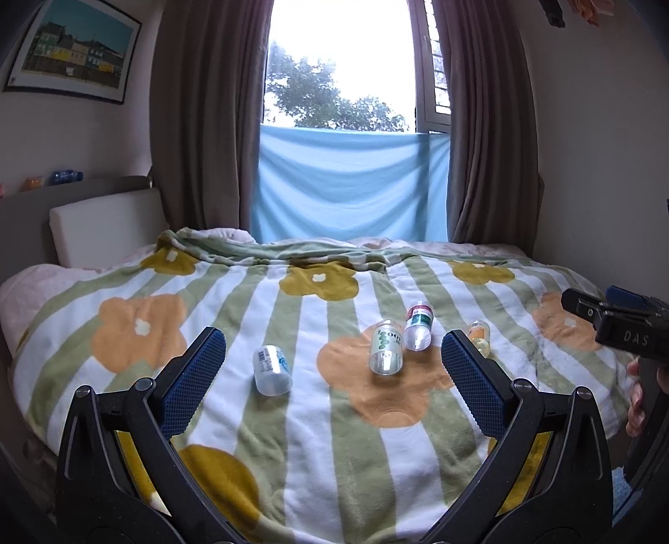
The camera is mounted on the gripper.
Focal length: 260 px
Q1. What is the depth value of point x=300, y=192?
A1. roughly 1309 millimeters

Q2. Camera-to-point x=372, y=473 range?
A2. roughly 239 millimeters

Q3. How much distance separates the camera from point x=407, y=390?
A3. roughly 387 millimeters

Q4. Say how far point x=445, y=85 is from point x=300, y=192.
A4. roughly 1062 millimeters

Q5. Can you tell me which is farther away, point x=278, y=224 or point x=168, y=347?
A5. point x=278, y=224

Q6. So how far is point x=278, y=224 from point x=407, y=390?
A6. roughly 1130 millimeters

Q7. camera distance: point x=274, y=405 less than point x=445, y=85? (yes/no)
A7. yes

